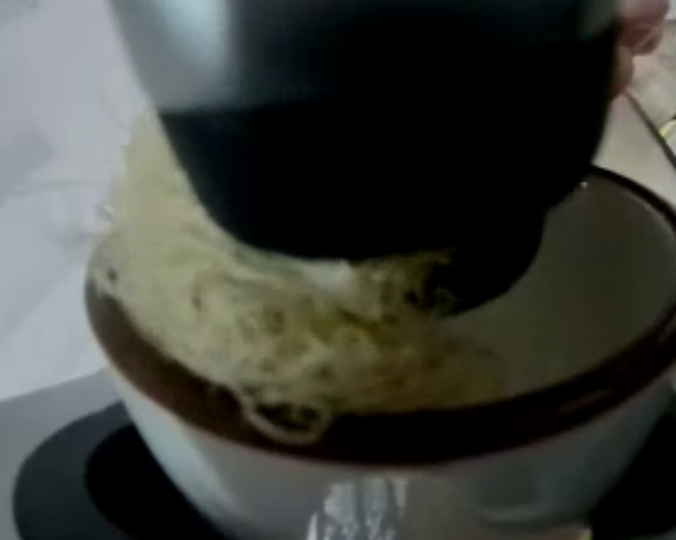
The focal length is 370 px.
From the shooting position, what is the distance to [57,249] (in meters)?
3.537

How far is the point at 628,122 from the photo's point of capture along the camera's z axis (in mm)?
414

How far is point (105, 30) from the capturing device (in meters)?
1.815

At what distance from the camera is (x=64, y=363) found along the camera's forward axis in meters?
4.048

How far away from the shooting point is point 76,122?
2.557 metres

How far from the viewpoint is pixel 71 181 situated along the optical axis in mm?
3183
